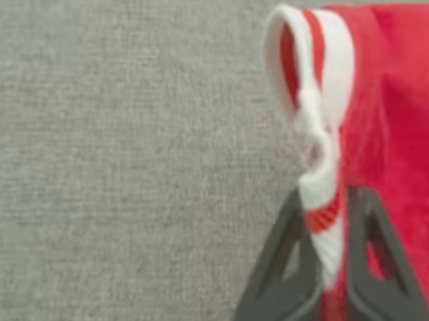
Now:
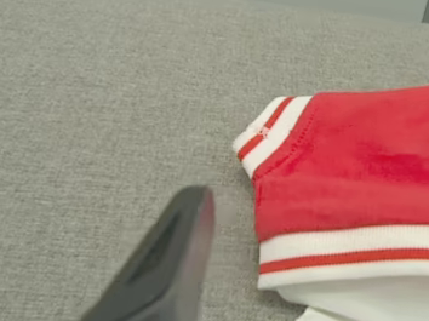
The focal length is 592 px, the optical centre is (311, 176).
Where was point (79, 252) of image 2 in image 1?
out of view
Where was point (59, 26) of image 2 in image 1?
out of view
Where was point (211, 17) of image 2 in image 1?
out of view
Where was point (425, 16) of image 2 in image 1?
out of view
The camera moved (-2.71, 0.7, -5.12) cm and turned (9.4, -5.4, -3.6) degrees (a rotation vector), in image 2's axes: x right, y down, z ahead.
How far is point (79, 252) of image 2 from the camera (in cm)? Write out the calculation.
Same point in image 1: out of view, so can't triangulate
Depth ~ 19.1 cm
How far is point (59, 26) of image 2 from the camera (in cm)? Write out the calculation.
Same point in image 1: out of view, so can't triangulate
Depth ~ 30.8 cm
